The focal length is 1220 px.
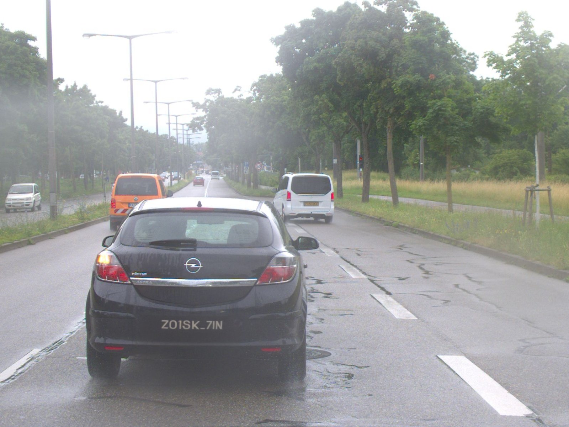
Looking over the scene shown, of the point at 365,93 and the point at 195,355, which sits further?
the point at 365,93

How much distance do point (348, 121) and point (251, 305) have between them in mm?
65118

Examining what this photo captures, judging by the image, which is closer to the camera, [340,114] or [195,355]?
[195,355]

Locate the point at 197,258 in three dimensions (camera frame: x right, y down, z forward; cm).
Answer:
(-60, 30, 834)

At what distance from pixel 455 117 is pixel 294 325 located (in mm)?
31815

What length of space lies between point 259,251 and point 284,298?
0.37m

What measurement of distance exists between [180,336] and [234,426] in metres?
0.74

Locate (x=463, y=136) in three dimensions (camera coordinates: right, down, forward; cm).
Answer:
(568, -242, 3875)

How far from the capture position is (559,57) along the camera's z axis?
1165 inches

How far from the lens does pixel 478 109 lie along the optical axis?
40.8 meters

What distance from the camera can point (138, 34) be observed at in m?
71.9

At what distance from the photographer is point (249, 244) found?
840 cm

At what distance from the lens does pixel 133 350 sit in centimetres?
833

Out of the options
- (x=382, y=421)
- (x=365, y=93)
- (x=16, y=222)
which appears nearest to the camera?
(x=382, y=421)

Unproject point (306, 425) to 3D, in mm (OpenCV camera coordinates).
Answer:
(143, 1355, 7847)

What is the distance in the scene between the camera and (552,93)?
1146 inches

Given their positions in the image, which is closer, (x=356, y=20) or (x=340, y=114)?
(x=356, y=20)

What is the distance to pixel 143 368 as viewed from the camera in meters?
8.40

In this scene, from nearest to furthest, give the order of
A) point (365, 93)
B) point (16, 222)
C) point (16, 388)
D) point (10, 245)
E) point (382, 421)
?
point (382, 421)
point (16, 388)
point (10, 245)
point (16, 222)
point (365, 93)

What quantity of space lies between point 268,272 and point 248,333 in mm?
449

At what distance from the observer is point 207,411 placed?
8207 millimetres

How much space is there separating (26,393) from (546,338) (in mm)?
5824

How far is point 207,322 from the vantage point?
27.1 feet
